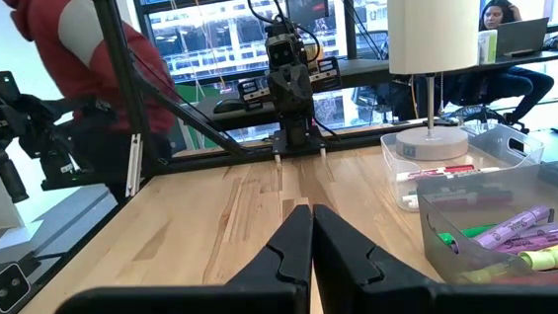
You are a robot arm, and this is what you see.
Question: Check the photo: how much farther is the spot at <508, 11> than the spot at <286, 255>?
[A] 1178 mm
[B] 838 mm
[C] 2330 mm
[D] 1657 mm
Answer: C

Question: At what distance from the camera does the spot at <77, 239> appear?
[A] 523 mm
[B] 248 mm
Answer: A

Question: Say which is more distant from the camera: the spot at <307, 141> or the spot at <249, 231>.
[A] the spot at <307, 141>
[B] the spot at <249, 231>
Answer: A

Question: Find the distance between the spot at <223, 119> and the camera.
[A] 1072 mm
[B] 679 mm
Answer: A

